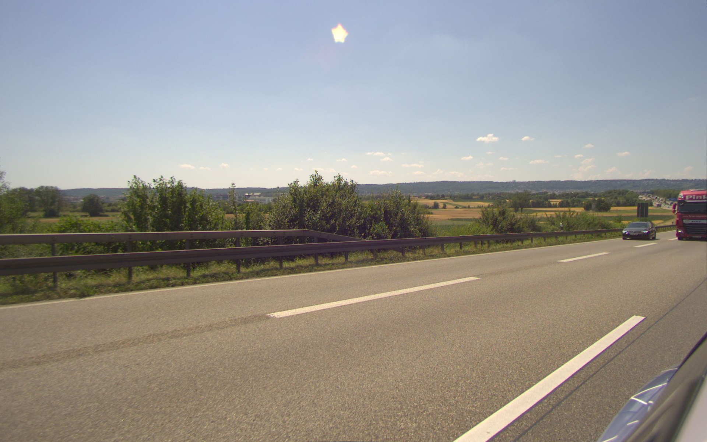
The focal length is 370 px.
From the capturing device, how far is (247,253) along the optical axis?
987 cm

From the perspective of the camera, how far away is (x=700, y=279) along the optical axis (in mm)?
9204

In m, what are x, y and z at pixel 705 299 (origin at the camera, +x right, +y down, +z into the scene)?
(6.72, 1.49, 6.88)

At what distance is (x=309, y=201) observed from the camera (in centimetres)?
1592

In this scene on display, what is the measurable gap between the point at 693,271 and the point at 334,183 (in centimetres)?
1247

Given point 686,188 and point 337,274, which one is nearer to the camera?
point 337,274

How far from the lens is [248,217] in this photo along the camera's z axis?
13490 mm

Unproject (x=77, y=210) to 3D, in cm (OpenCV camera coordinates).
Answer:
(-823, -17, 1109)

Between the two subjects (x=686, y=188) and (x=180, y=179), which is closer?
(x=180, y=179)

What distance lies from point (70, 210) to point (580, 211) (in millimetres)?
43939

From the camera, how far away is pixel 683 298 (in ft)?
22.8

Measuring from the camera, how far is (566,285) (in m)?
8.35

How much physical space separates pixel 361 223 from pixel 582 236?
1961 cm

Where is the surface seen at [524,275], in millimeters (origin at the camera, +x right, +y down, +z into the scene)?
(4737, 1527, 9854)

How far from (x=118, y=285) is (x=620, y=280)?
37.9 feet

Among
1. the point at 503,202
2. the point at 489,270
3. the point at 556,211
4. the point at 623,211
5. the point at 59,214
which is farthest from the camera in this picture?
the point at 623,211

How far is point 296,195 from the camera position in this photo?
14.8 m

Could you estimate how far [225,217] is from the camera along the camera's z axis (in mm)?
14831

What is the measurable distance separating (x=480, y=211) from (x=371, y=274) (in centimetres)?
2168

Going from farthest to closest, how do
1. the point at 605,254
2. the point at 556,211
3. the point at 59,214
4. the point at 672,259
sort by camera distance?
1. the point at 556,211
2. the point at 605,254
3. the point at 672,259
4. the point at 59,214

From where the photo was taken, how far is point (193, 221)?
1291 cm

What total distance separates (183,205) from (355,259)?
6.49 metres
